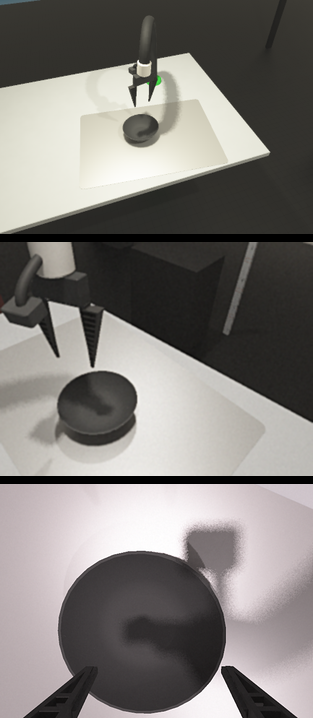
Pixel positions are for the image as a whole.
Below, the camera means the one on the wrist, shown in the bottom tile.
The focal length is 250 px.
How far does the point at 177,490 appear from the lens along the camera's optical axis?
27.2 cm

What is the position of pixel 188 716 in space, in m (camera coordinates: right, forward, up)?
(0.040, 0.315, -0.144)

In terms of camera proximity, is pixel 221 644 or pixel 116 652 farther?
pixel 116 652

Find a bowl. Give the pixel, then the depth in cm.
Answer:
(143, 631), 29.7 cm

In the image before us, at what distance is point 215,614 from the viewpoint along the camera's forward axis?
0.823ft

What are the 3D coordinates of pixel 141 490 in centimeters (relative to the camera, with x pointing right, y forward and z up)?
(-1.6, 27.5, 12.0)

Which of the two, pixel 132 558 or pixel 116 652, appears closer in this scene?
pixel 132 558

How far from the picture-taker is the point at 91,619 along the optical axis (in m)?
0.29

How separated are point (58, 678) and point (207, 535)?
25.2 centimetres

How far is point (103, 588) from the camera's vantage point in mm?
277

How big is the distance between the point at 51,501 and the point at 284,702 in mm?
361

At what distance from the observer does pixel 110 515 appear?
28.2 centimetres

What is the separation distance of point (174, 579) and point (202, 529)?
6.5 centimetres

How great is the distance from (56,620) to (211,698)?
8.34 inches

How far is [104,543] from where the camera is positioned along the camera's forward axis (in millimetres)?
287

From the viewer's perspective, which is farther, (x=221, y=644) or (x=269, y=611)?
(x=269, y=611)

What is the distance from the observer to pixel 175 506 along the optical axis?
27.5 cm

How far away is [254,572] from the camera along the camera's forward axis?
0.28 meters
